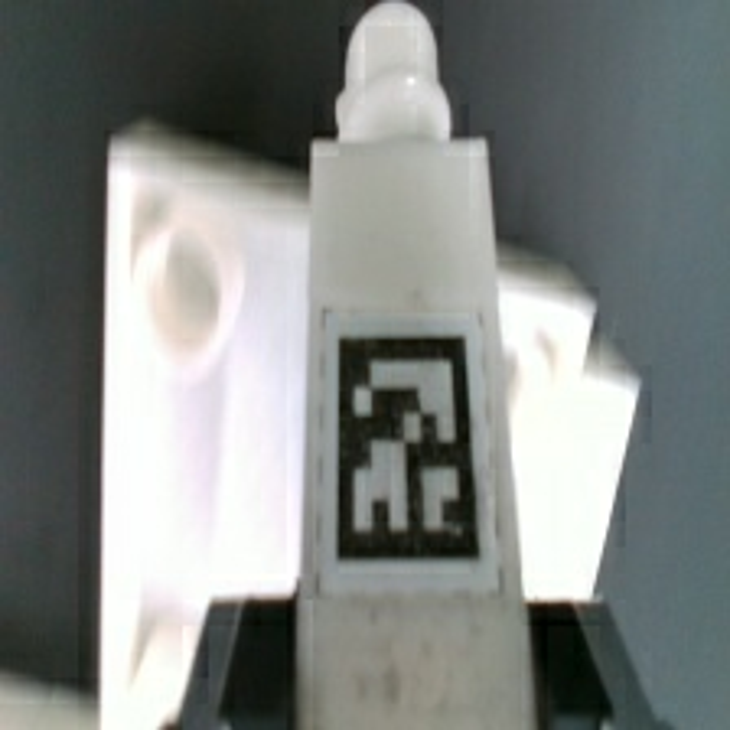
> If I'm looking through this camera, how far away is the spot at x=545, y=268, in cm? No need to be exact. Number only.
21
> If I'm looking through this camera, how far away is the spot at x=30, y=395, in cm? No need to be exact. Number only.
21
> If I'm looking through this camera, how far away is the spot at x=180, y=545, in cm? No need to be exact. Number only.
22
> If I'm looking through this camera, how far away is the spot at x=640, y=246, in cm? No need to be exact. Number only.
21
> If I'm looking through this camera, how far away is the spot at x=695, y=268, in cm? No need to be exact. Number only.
21
